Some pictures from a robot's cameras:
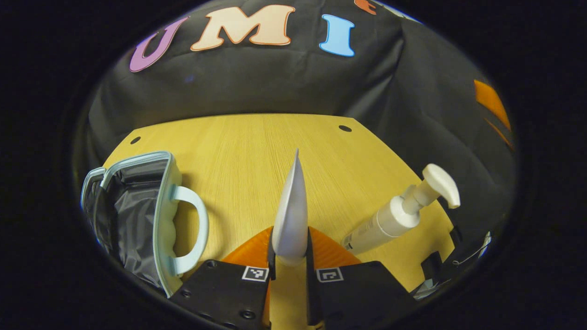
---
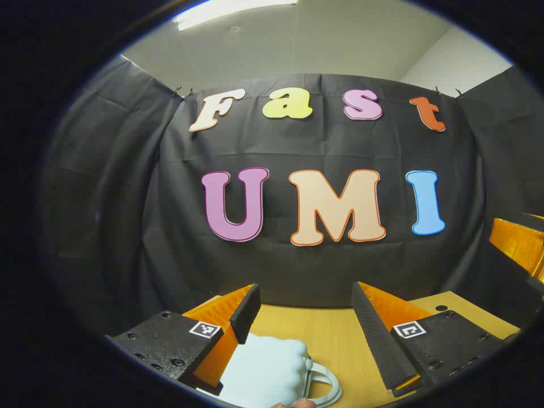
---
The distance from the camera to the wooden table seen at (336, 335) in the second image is 39 cm.
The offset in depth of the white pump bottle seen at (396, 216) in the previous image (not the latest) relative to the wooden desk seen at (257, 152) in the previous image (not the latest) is -25 cm.
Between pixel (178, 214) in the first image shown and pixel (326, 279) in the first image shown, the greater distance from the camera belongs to pixel (178, 214) in the first image shown.
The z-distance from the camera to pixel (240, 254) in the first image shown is 8 cm.
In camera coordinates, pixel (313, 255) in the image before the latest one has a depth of 8 cm.
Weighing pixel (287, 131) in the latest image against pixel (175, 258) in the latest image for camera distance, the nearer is pixel (287, 131) in the latest image.
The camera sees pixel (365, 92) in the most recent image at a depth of 60 cm.
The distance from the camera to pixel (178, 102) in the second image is 89 cm.
